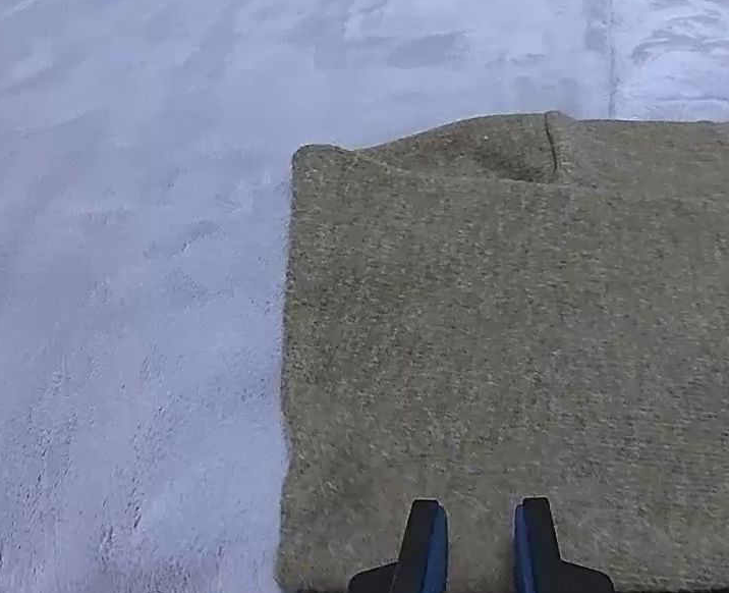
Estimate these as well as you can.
**what is distance between the olive-brown knit sweater at (x=681, y=335) and the lilac fleece blanket at (x=121, y=172)**
20.0 cm

**Depth order question: does the lilac fleece blanket at (x=121, y=172) come after the olive-brown knit sweater at (x=681, y=335) going away from the camera? (yes/no)**
yes

**Which lies at a shorter distance from the camera: the spot at pixel (x=695, y=255) or the spot at pixel (x=78, y=185)?**
the spot at pixel (x=695, y=255)

**Which sits further from the lens, the spot at pixel (x=633, y=128) or the spot at pixel (x=221, y=452)?**
the spot at pixel (x=633, y=128)

**Now find how far the spot at pixel (x=657, y=572) is from the spot at pixel (x=221, y=452).**
11.2 cm

**The spot at pixel (x=657, y=572) vs the spot at pixel (x=418, y=149), which is nearer the lens?**
the spot at pixel (x=657, y=572)

**How far is the spot at pixel (x=406, y=120) from where the picture was taken?**
24.0 cm

